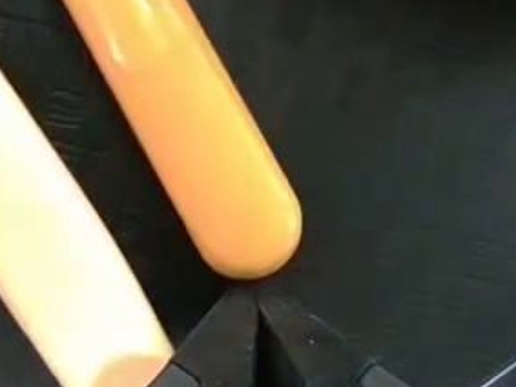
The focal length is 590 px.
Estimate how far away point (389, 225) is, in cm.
11.9
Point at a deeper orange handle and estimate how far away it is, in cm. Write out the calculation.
Position in the image: (170, 81)
Edge pixels: (113, 89), (206, 38)
Size in the image = sqrt((206 - 113)^2 + (89 - 38)^2) = 106 px
True size ≈ 1.7 cm
Depth = focal length * true size / size in the image = 590 * 1.7 / 106 = 9.5 cm
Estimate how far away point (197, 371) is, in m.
0.07
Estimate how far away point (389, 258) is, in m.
0.12
